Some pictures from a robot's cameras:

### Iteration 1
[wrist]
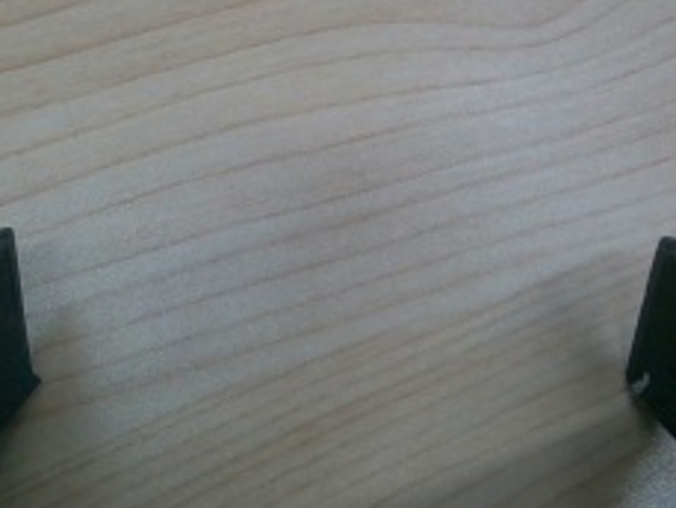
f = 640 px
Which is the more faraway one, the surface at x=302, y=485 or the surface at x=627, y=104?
The surface at x=627, y=104
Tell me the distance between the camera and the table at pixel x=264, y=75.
Roughly 0.120 meters
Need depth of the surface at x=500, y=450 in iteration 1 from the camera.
Roughly 0.097 meters

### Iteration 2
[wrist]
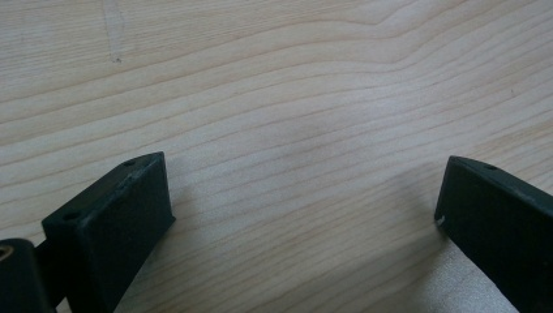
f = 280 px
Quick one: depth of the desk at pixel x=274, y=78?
Roughly 0.122 meters
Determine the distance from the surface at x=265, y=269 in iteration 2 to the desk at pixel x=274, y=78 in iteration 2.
Roughly 0.077 meters
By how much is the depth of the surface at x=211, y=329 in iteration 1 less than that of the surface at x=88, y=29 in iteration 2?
0.035 meters
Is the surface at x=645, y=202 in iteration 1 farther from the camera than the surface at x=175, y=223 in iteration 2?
Yes
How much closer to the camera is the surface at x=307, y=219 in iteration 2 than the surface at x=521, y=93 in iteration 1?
0.026 meters
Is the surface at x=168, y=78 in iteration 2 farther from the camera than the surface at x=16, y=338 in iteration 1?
Yes
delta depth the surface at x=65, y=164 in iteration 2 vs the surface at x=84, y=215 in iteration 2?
Roughly 0.049 meters
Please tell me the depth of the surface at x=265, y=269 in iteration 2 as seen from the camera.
Roughly 0.091 meters
